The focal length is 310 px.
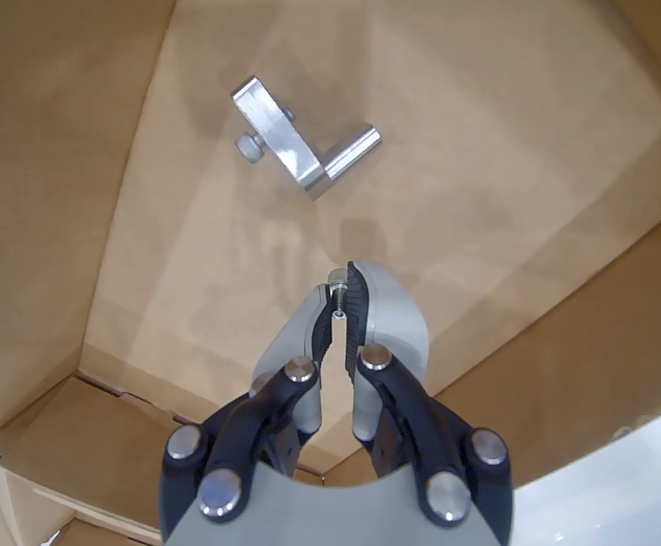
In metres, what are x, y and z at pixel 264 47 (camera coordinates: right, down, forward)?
(-0.022, -0.079, 0.108)

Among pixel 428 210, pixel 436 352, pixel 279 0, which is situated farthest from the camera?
pixel 436 352

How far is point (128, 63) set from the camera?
0.096 metres

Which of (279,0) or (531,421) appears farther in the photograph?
(531,421)

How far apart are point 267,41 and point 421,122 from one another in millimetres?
62

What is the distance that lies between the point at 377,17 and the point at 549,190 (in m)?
0.091

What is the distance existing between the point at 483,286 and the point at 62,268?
0.629ft

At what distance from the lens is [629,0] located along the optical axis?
0.086m

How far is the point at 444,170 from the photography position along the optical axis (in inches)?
4.81

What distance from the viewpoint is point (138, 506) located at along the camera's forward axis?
16.8 centimetres

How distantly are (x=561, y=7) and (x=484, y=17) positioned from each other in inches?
0.96

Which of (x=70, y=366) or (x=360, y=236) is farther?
(x=70, y=366)

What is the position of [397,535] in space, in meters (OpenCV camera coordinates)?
(0.013, 0.047, 0.052)

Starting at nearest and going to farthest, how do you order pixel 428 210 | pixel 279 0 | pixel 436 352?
1. pixel 279 0
2. pixel 428 210
3. pixel 436 352

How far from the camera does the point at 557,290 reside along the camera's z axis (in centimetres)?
14.3

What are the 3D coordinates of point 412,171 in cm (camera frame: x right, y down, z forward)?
(3.4, -4.0, 12.4)

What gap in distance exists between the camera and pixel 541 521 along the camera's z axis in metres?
0.279

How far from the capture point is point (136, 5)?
85 millimetres

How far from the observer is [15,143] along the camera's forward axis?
80mm

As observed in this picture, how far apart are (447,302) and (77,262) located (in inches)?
6.94

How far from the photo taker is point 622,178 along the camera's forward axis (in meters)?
0.116

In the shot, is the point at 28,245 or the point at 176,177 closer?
the point at 28,245

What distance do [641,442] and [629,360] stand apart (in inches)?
6.73
